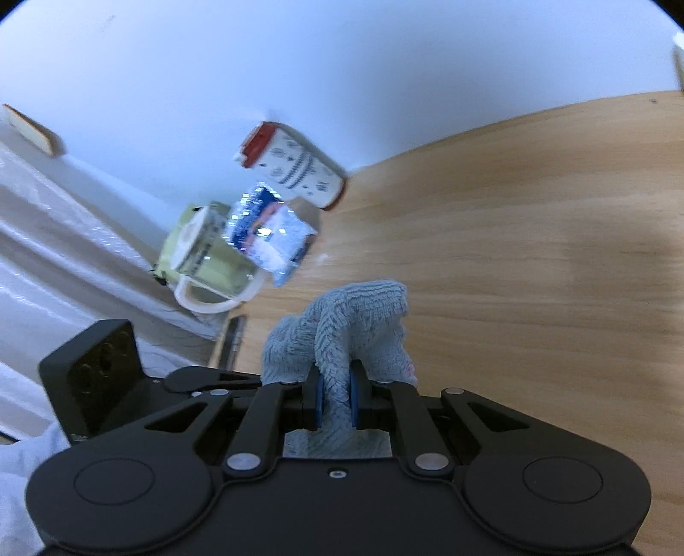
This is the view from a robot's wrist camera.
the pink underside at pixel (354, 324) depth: 126 mm
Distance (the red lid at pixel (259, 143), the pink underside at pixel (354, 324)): 430 mm
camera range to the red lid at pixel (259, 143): 447 mm
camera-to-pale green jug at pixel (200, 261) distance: 533 mm
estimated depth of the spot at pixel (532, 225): 259 mm
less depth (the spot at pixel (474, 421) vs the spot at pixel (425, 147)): The spot at pixel (474, 421)
